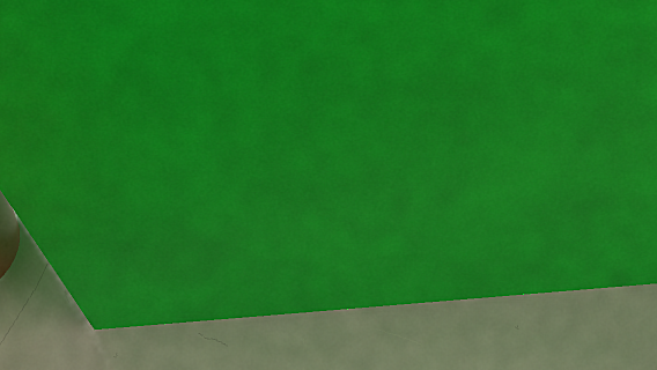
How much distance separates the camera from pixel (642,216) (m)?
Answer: 0.42 m
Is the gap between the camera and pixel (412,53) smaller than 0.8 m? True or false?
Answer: true
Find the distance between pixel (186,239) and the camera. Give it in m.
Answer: 0.42 m
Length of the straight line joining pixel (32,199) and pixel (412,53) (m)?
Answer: 0.14 m
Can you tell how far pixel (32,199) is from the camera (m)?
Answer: 0.39 m
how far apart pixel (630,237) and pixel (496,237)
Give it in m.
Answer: 0.05 m
